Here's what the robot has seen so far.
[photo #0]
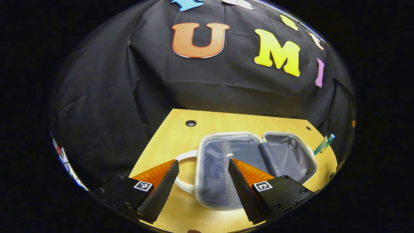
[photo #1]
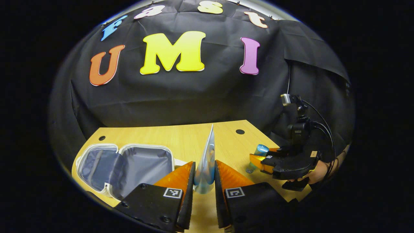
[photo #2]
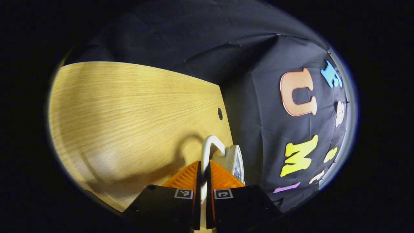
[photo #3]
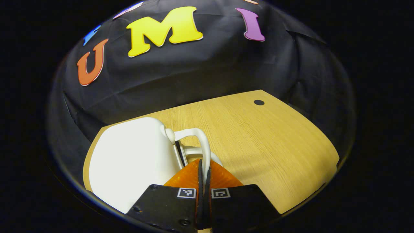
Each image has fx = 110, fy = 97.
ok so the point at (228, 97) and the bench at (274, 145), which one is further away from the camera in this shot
The point at (228, 97)
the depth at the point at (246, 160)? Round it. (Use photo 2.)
22 inches
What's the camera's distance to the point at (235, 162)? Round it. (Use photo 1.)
14 inches
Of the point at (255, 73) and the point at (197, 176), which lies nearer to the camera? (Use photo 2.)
The point at (197, 176)
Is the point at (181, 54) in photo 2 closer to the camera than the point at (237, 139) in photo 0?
No
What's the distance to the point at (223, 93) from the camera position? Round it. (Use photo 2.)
21 inches
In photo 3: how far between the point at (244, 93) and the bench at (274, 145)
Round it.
15 inches
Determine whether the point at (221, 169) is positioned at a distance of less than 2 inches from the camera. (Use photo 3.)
No
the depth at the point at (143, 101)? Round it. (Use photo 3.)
17 inches
